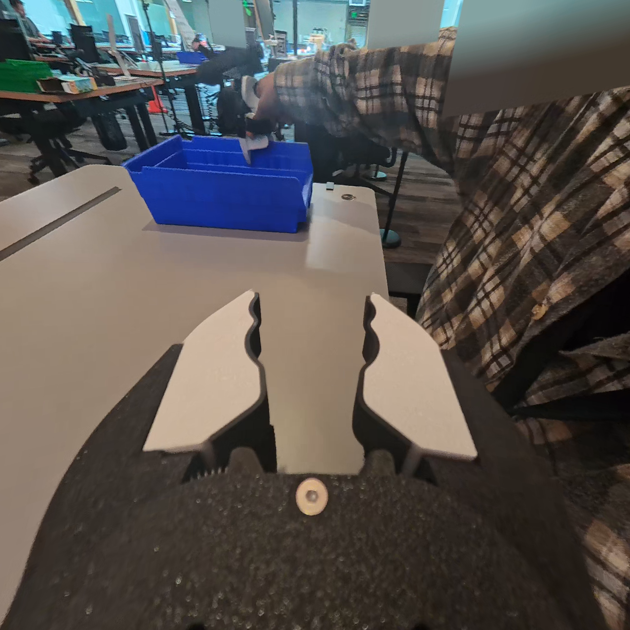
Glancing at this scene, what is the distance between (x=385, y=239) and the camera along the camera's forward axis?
1.88 m

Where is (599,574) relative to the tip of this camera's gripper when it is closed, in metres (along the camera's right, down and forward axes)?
(0.156, 0.151, 0.000)

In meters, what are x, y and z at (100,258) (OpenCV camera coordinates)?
(-0.333, -0.088, 0.411)

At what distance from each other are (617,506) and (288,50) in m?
5.27

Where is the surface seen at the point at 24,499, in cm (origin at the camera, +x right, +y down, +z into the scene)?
(-21.4, 13.6, 19.5)

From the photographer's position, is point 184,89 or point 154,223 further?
point 184,89

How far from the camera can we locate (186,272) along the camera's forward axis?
39.5 centimetres

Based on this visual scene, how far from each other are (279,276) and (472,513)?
372 millimetres

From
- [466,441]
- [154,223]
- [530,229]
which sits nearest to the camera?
[466,441]

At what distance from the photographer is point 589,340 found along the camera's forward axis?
0.18m

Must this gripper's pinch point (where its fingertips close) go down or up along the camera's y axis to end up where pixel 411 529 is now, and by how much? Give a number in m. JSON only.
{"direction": "down", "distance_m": 0.047}

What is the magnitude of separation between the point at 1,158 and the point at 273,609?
4.60m

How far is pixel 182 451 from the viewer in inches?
2.37

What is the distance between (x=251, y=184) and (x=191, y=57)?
4.32 m

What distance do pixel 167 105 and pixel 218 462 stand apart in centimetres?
575.2

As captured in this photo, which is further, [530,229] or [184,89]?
[184,89]

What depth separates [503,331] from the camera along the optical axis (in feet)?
0.78

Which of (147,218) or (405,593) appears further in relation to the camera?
(147,218)

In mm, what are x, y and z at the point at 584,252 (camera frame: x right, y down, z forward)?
(183, -43, 180)

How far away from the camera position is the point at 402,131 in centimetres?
41.0

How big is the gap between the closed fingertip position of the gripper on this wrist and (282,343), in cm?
17.6

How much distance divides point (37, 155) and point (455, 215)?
4427mm

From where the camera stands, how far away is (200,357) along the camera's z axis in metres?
0.09

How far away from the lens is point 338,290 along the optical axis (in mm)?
382

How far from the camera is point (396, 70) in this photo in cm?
36.7

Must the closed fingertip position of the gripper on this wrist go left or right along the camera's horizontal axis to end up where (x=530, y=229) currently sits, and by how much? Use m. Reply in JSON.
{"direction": "right", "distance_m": 0.197}

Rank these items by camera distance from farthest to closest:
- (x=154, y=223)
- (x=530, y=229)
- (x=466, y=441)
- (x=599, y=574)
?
1. (x=154, y=223)
2. (x=530, y=229)
3. (x=599, y=574)
4. (x=466, y=441)
